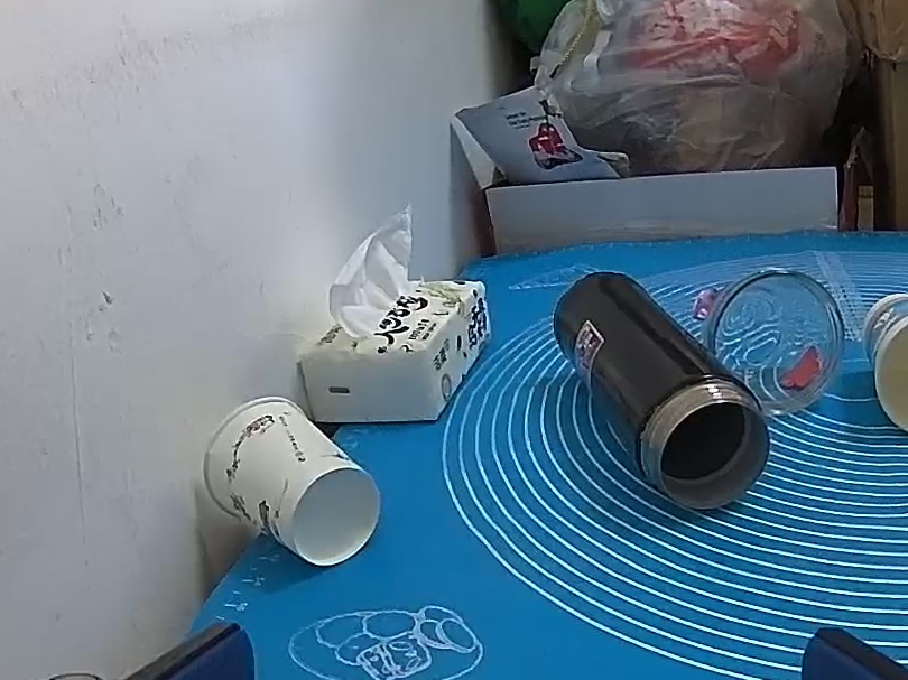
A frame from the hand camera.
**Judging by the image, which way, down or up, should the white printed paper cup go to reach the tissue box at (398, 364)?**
up

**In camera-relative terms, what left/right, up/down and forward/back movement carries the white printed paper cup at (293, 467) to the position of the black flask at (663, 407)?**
16 centimetres to the right, then 3 centimetres up, then 0 centimetres back

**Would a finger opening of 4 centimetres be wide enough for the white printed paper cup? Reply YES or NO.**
NO

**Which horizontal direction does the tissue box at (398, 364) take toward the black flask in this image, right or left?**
right

